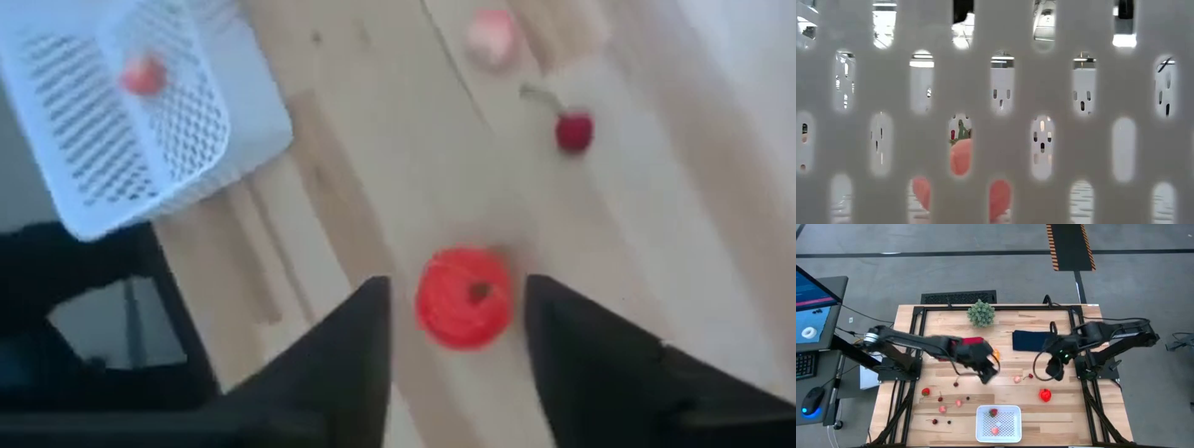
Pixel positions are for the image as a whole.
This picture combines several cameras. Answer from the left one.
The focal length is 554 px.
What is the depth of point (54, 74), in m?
0.392
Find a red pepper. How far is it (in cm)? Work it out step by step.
Pixel: (460, 300)
Edges: (465, 248), (465, 349)
Size in the image = 349 − 248 = 101 px
True size ≈ 5.9 cm
Distance from the camera = focal length × true size / size in the image = 554 × 5.9 / 101 = 32.4 cm
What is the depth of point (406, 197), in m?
0.365
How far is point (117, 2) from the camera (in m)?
0.424
